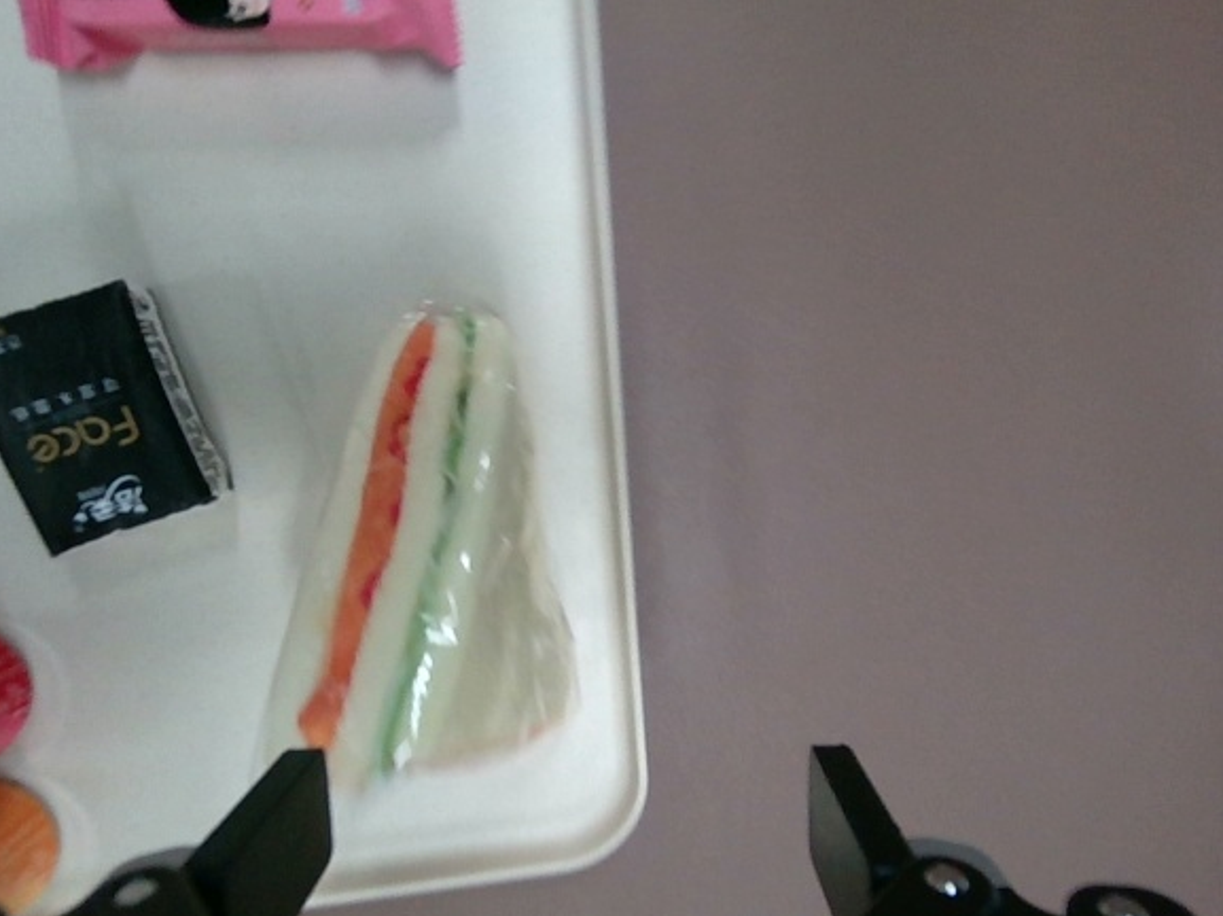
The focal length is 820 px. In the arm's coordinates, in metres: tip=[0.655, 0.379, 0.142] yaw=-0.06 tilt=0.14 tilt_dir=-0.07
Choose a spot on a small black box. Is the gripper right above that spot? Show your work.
Small black box: pixel (83, 412)
Where the gripper would land: (550, 576)
Gap right in the image ~ -0.138 m
Gap up in the image ~ 0.064 m
Image right, in the arm's axes = (cos(yaw), sin(yaw)) = (cos(-0.06), sin(-0.06)) = (0.998, -0.060)
Image up, in the arm's axes = (-sin(yaw), cos(yaw)) = (0.060, 0.998)
Move = gap right * image right + gap up * image up = -0.138 * (0.998, -0.060) + 0.064 * (0.060, 0.998) = (-0.134, 0.072) m
Goal = tip + move = (0.655, 0.379) + (-0.134, 0.072) = (0.521, 0.451) m
Distance to move = sqrt((-0.134)**2 + 0.072**2) = 0.152 m
Lined up (within 0.02 m)? 0.152 >= 0.02, so no
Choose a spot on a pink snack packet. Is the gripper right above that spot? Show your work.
Pink snack packet: pixel (238, 5)
Where the gripper would land: (550, 576)
Gap right in the image ~ -0.083 m
Gap up in the image ~ 0.176 m
Image right, in the arm's axes = (cos(yaw), sin(yaw)) = (cos(-0.06), sin(-0.06)) = (0.998, -0.060)
Image up, in the arm's axes = (-sin(yaw), cos(yaw)) = (0.060, 0.998)
Move = gap right * image right + gap up * image up = -0.083 * (0.998, -0.060) + 0.176 * (0.060, 0.998) = (-0.072, 0.181) m
Goal = tip + move = (0.655, 0.379) + (-0.072, 0.181) = (0.583, 0.560) m
Distance to move = sqrt((-0.072)**2 + 0.181**2) = 0.195 m
Lined up (within 0.02 m)? 0.195 >= 0.02, so no
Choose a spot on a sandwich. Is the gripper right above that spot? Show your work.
Sandwich: pixel (424, 558)
Where the gripper would land: (550, 576)
Gap right in the image ~ -0.034 m
Gap up in the image ~ 0.024 m
Image right, in the arm's axes = (cos(yaw), sin(yaw)) = (cos(-0.06), sin(-0.06)) = (0.998, -0.060)
Image up, in the arm's axes = (-sin(yaw), cos(yaw)) = (0.060, 0.998)
Move = gap right * image right + gap up * image up = -0.034 * (0.998, -0.060) + 0.024 * (0.060, 0.998) = (-0.032, 0.026) m
Goal = tip + move = (0.655, 0.379) + (-0.032, 0.026) = (0.623, 0.405) m
Distance to move = sqrt((-0.032)**2 + 0.026**2) = 0.041 m
Lined up (within 0.02 m)? 0.041 >= 0.02, so no
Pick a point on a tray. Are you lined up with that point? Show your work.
Tray: pixel (600, 346)
Where the gripper would land: (550, 576)
Gap right in the image ~ 0.021 m
Gap up in the image ~ 0.080 m
Image right, in the arm's axes = (cos(yaw), sin(yaw)) = (cos(-0.06), sin(-0.06)) = (0.998, -0.060)
Image up, in the arm's axes = (-sin(yaw), cos(yaw)) = (0.060, 0.998)
Move = gap right * image right + gap up * image up = 0.021 * (0.998, -0.060) + 0.080 * (0.060, 0.998) = (0.026, 0.079) m
Goal = tip + move = (0.655, 0.379) + (0.026, 0.079) = (0.681, 0.458) m
Distance to move = sqrt(0.026**2 + 0.079**2) = 0.083 m
Lined up (within 0.02 m)? 0.083 >= 0.02, so no
